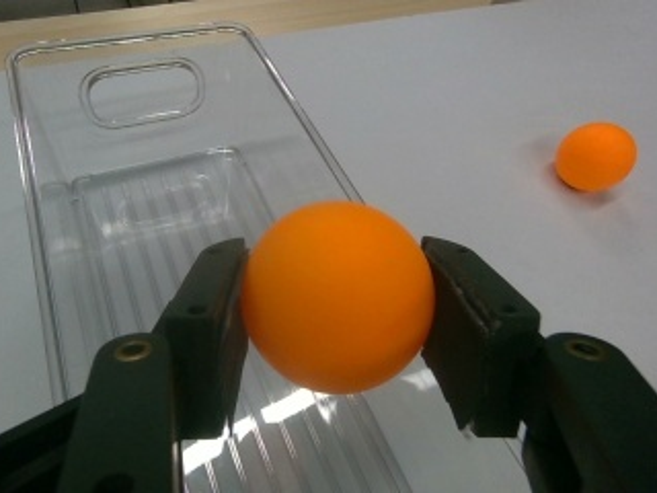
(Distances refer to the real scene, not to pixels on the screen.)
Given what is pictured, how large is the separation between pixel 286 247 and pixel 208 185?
6.89 inches

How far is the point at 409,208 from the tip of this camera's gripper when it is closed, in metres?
0.150

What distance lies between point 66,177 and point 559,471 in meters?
0.238

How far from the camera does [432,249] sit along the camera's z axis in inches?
3.48

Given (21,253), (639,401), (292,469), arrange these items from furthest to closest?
(21,253), (292,469), (639,401)

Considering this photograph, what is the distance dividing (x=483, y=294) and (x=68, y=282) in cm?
18.3

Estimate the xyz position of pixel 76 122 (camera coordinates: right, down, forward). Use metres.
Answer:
(-0.143, -0.071, 0.242)

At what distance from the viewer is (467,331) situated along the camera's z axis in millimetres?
74

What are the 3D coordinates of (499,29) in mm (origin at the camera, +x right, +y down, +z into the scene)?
(144, -183, 388)

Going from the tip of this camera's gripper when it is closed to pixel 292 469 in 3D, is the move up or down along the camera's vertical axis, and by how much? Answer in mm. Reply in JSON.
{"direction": "down", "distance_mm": 77}

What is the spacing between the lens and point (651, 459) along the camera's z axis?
50mm

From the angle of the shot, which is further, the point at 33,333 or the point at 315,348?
the point at 33,333

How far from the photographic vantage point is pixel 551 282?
0.795 feet

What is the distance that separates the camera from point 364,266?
0.071m

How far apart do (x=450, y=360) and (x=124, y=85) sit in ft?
0.880

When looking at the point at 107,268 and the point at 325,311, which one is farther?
the point at 107,268

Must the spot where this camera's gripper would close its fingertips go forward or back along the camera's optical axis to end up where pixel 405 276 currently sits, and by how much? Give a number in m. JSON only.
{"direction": "back", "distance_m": 0.040}

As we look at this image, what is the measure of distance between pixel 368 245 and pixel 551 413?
0.035 metres

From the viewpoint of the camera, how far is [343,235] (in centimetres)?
7.3

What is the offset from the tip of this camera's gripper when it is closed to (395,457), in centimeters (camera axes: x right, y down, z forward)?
(2.6, 7.5, 6.3)

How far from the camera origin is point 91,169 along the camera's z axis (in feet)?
0.741

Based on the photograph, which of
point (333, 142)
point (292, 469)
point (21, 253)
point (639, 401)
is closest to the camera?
point (639, 401)

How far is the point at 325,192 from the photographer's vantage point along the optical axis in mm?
249

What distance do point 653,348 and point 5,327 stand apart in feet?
0.985

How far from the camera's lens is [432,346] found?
0.086m

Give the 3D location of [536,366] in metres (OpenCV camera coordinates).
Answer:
(0.031, 0.018, 0.069)

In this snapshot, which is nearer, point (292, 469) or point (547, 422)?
point (547, 422)
